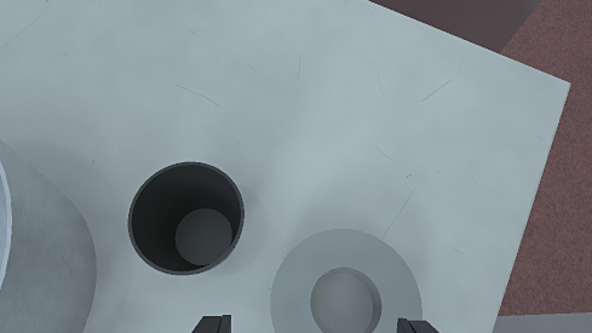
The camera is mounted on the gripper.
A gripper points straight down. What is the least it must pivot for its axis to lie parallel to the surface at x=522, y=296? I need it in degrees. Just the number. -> 90
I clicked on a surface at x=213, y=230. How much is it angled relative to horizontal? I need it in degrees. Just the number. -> 0
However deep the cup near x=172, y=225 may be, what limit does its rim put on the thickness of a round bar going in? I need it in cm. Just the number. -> 4.5
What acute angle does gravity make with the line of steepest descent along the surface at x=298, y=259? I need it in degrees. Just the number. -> 90
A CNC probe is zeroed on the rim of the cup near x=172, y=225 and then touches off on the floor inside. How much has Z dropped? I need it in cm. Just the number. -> 4.3
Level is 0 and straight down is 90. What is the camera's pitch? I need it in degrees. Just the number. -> 69
